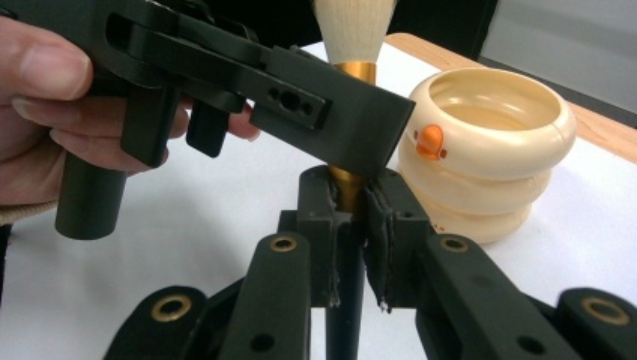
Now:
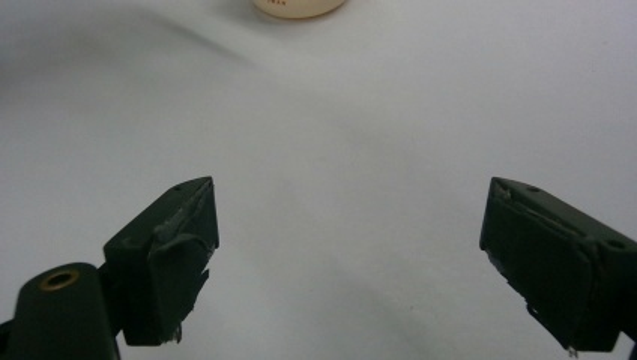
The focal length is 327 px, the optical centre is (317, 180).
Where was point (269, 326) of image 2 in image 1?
out of view
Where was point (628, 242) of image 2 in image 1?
on the gripper
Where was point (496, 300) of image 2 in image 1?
out of view
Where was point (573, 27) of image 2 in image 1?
out of view
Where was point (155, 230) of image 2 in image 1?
on the gripper
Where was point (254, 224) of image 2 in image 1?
out of view
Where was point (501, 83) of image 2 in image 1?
out of view
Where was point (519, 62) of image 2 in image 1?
out of view
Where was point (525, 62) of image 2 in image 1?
out of view
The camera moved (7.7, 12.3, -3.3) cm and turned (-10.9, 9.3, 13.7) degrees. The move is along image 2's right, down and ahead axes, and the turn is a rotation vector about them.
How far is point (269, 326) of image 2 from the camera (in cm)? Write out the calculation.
Match in image 1: out of view, so can't triangulate
Depth ≈ 15.4 cm
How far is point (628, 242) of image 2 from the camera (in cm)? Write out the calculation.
Match in image 1: it moves with the camera, so can't triangulate
Depth ≈ 6.3 cm
